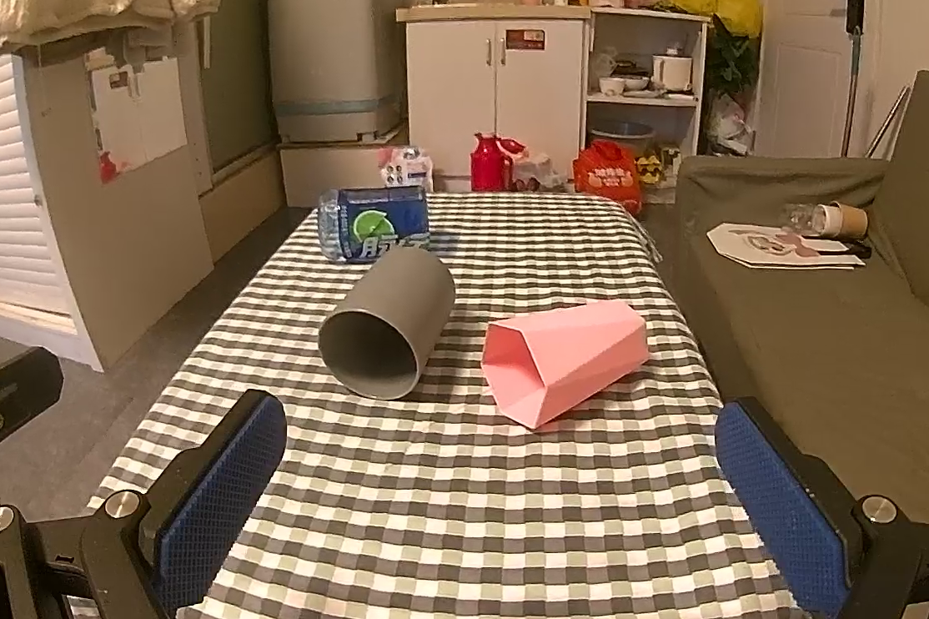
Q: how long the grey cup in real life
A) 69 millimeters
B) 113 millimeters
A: B) 113 millimeters
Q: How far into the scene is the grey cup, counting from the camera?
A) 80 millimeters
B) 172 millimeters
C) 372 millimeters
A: C) 372 millimeters
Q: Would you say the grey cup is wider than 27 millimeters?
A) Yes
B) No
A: A) Yes
